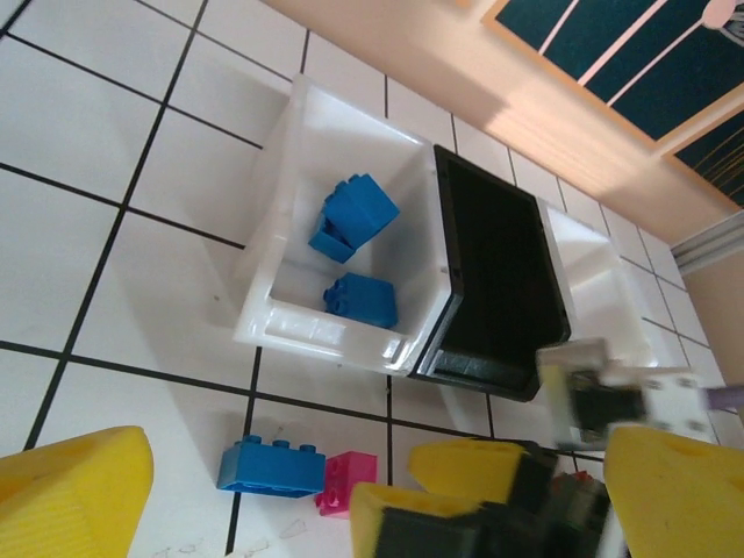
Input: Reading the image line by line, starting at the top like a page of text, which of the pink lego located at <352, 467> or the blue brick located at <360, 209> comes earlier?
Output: the blue brick
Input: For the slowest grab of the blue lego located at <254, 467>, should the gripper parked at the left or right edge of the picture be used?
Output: right
